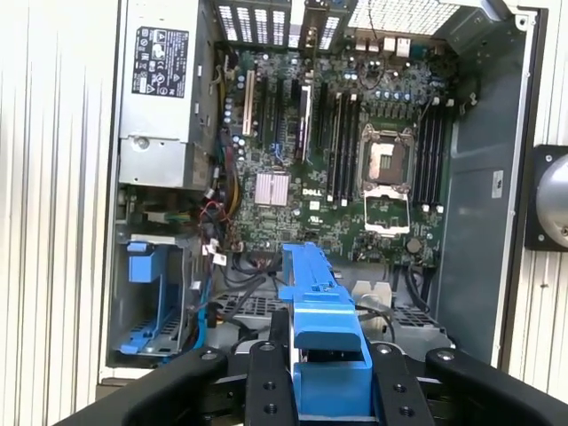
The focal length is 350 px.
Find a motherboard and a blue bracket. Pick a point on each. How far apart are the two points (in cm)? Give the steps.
Motherboard: at (340, 137), depth: about 49.1 cm
Blue bracket: at (330, 390), depth: about 10.0 cm
Difference across the image: about 17.5 cm
Depth difference = 49.1 - 10.0 = 39.1 cm
Distance = sqrt(difference across the image^2 + depth difference^2) = sqrt(17.5^2 + 39.1^2) = 42.8 cm
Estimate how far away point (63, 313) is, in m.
0.517
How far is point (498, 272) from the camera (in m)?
0.365
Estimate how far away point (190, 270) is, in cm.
39.7
